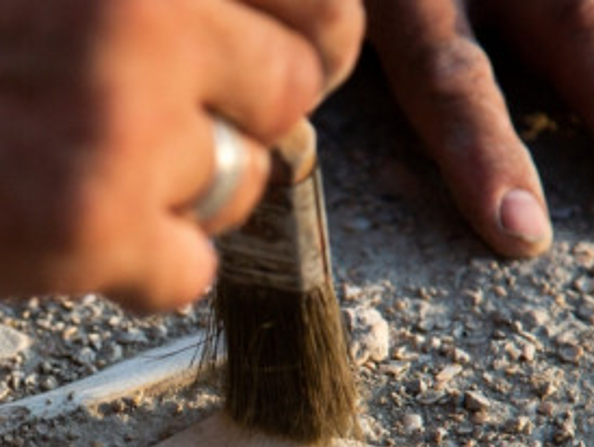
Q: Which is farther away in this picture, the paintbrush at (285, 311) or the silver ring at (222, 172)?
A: the paintbrush
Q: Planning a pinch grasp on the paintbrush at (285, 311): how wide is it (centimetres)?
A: ~2.8 centimeters
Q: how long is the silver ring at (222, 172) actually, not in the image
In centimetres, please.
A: ~1.8 centimeters
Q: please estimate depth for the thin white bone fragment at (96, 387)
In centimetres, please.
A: ~49.1 centimeters
